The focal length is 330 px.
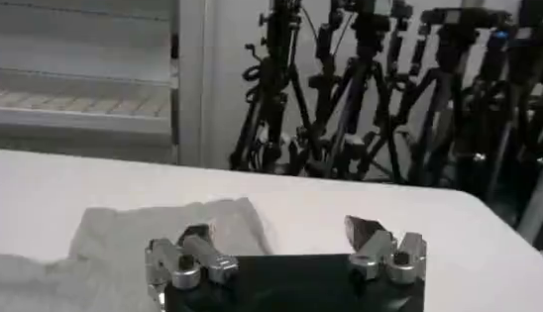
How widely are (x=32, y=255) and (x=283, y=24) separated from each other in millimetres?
693

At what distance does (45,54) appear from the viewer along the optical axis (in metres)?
1.090

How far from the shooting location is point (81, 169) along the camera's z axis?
16.60 inches

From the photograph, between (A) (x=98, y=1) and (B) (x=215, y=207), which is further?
(A) (x=98, y=1)

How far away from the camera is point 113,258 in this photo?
0.285 meters

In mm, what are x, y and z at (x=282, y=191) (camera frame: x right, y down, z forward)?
(15, 46, 424)

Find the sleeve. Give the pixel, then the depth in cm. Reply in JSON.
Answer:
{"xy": [154, 230], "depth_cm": 32.5}

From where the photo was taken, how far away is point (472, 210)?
43.0cm

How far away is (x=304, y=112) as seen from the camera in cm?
102.7

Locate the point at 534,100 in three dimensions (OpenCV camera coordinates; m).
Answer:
(0.816, -0.172, 0.997)

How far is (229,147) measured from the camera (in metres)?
1.377

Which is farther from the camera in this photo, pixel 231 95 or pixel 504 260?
pixel 231 95

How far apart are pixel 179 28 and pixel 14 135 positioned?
0.845m

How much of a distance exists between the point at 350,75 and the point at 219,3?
59.1 centimetres

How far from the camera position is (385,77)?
106.8cm

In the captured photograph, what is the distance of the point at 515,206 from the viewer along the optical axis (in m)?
1.167

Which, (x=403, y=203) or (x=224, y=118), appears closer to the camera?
(x=403, y=203)

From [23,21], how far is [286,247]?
1203 mm
